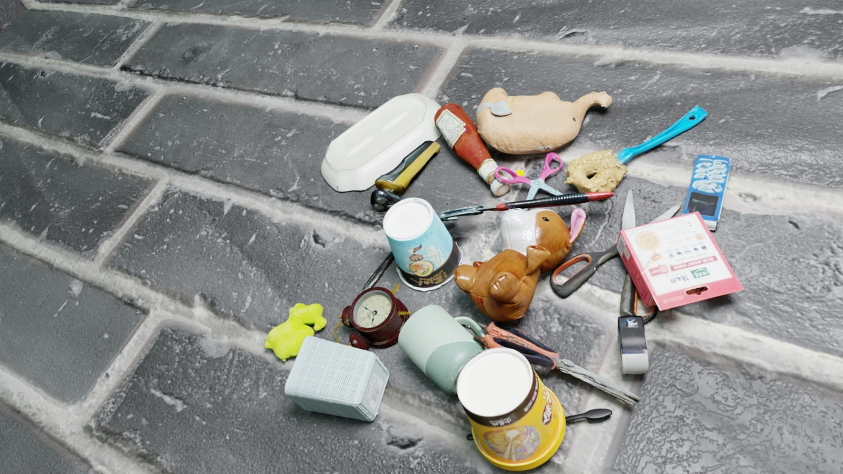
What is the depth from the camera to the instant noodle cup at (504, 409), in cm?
73.6
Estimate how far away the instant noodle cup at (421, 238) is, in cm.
92.8
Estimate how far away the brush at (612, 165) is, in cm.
95.3
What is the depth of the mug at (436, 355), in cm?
83.8
